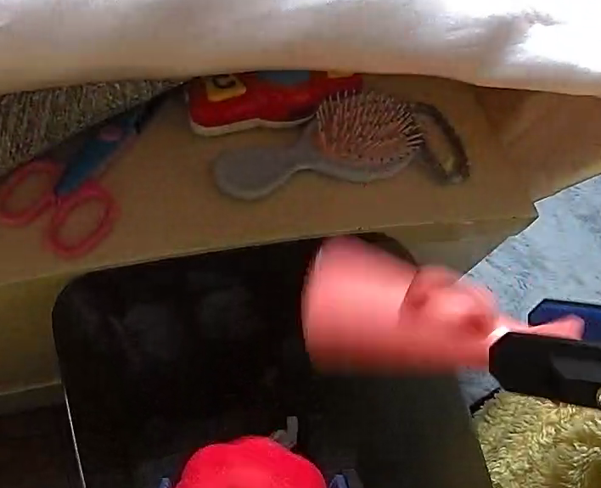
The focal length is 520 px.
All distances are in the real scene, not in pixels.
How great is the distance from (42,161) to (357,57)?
0.588 ft

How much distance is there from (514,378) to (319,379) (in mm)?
125

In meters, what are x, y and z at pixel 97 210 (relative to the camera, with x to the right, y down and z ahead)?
(-0.100, -0.020, 0.248)

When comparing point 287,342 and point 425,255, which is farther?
point 425,255

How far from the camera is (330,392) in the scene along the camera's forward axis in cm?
24.5

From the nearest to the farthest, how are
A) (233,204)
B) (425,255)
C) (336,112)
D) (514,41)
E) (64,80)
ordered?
(64,80) < (514,41) < (233,204) < (336,112) < (425,255)

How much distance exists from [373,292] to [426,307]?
0.76 inches

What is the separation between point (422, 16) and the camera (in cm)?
14.6

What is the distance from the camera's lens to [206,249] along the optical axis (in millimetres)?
258

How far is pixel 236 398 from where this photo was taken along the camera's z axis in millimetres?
230

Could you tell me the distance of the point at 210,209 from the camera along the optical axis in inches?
10.55

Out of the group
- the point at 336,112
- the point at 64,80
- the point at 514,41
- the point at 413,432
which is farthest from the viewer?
the point at 336,112

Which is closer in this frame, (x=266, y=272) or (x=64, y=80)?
(x=64, y=80)

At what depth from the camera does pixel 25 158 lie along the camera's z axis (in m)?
0.23

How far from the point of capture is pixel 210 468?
0.10 metres

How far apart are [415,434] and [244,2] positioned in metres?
0.21

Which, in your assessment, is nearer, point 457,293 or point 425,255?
point 457,293

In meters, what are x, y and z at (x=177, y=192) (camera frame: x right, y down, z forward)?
(-0.063, -0.028, 0.267)

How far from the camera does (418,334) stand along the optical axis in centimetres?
16.2

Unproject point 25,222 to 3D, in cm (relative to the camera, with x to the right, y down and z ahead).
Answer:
(-13.3, -1.5, 23.2)

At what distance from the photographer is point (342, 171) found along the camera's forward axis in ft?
0.98

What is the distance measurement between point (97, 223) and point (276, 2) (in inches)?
6.22

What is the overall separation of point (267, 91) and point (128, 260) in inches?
4.80
